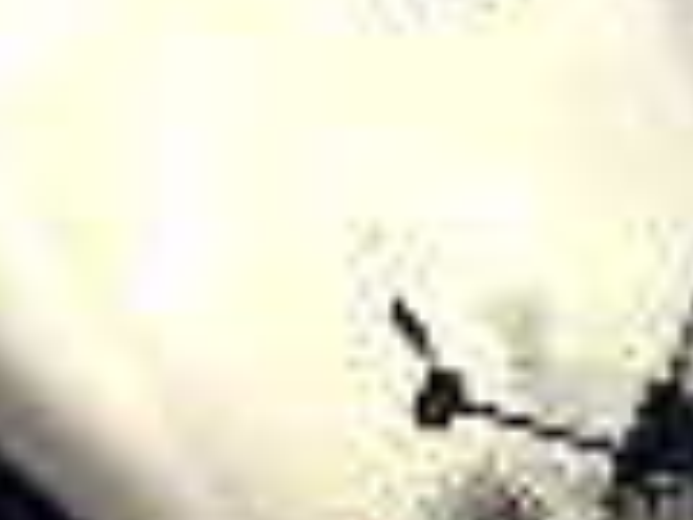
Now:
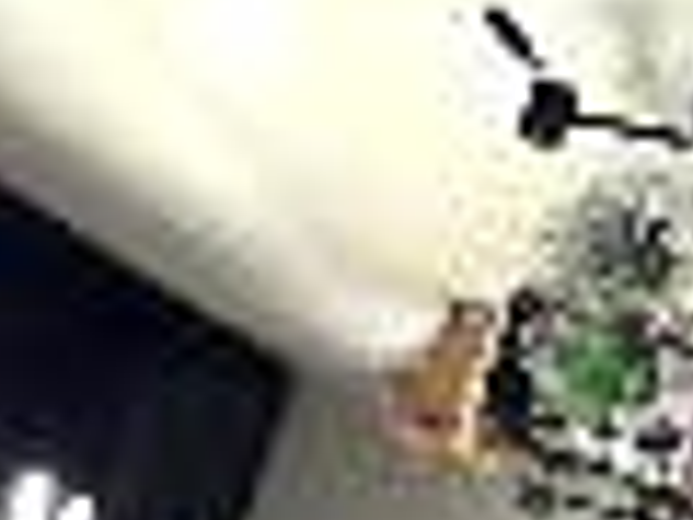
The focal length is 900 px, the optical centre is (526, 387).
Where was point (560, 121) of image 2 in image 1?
[449, 406]
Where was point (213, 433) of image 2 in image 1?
out of view
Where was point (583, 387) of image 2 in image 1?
out of view
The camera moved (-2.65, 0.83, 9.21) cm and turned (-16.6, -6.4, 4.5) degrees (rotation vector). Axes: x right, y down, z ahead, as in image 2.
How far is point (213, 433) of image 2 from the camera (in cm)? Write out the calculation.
In image 1: out of view, so can't triangulate
Depth ≈ 514.0 cm
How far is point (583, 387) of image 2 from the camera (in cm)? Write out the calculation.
In image 1: out of view, so can't triangulate
Depth ≈ 160.2 cm
